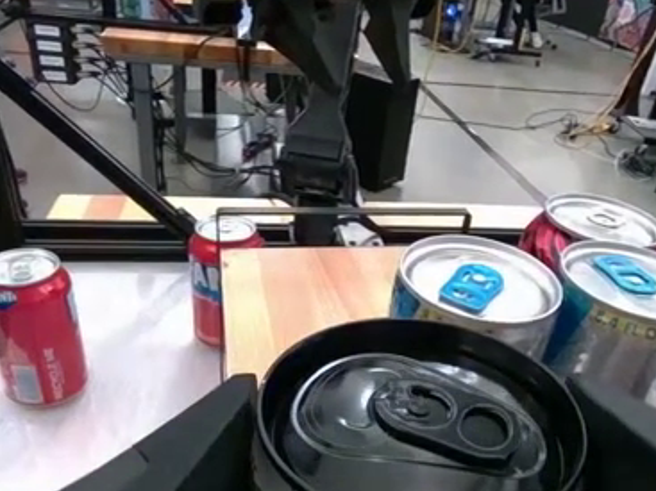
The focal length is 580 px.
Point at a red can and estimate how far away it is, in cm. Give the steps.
Position in the image: (25, 277)
Endpoints: (17, 250), (45, 403)
Size in pixels = √((45 − 17)² + (403 − 250)²) = 156 px
Physical size ≈ 12.6 cm
Distance = focal length × physical size ÷ size in pixels = 580 × 12.6 ÷ 156 = 46.8 cm
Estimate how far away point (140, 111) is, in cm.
185.1
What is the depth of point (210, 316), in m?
0.550
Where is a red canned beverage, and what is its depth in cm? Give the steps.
Position in the image: (581, 216)
Endpoints: (521, 240), (649, 215)
Size in pixels = √((649 − 521)² + (240 − 215)²) = 130 px
Physical size ≈ 6.3 cm
Distance = focal length × physical size ÷ size in pixels = 580 × 6.3 ÷ 130 = 28.1 cm
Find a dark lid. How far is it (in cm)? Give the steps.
Position in the image: (422, 425)
Endpoints: (262, 404), (581, 450)
Size in pixels = √((581 − 262)² + (450 − 404)²) = 322 px
Physical size ≈ 5.2 cm
Distance = focal length × physical size ÷ size in pixels = 580 × 5.2 ÷ 322 = 9.4 cm
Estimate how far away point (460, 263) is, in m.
0.194
